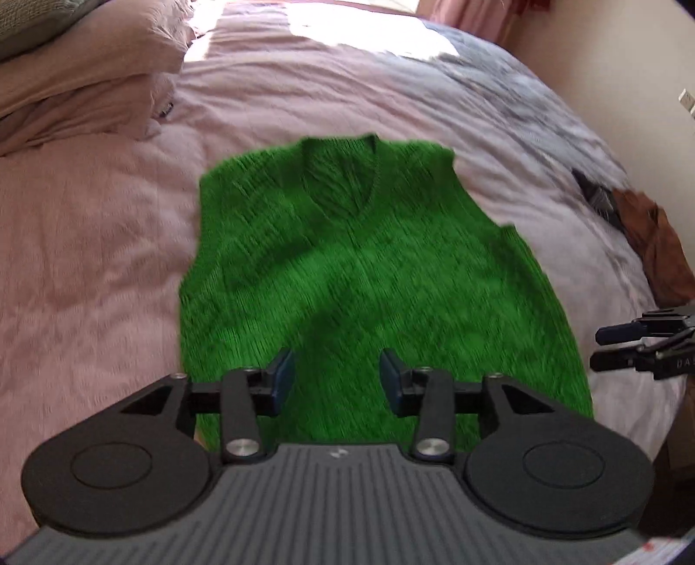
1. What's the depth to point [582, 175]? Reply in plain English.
The distance from the camera to point [582, 175] is 54.6 cm.
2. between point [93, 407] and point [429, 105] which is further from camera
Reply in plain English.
In terms of distance to the camera, between point [93, 407] and point [429, 105] the larger belongs to point [429, 105].
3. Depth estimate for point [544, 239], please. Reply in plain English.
From the viewpoint of this photo, point [544, 239] is 40.8 cm away.
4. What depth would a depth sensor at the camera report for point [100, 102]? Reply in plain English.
From the look of it, point [100, 102] is 35.4 cm from the camera.
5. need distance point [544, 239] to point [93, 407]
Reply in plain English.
Point [93, 407] lies at a distance from point [544, 239] of about 57.3 cm.
